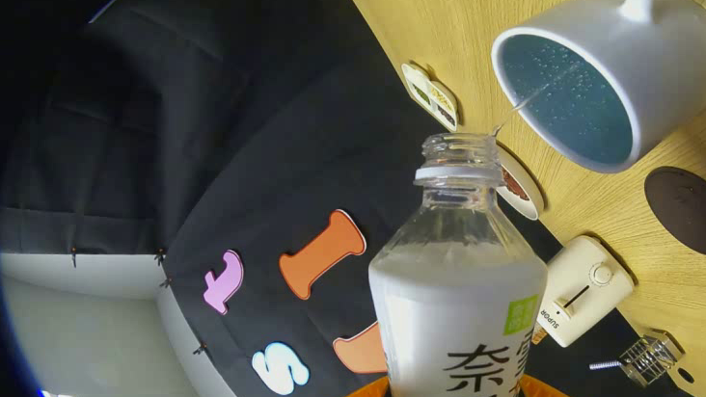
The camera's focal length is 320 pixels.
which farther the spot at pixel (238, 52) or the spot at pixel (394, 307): The spot at pixel (238, 52).
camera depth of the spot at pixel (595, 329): 0.50 metres.
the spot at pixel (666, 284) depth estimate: 0.22 metres.
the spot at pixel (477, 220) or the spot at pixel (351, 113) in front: The spot at pixel (477, 220).
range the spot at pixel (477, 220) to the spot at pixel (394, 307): 0.04 metres.
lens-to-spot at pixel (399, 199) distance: 0.82 metres.
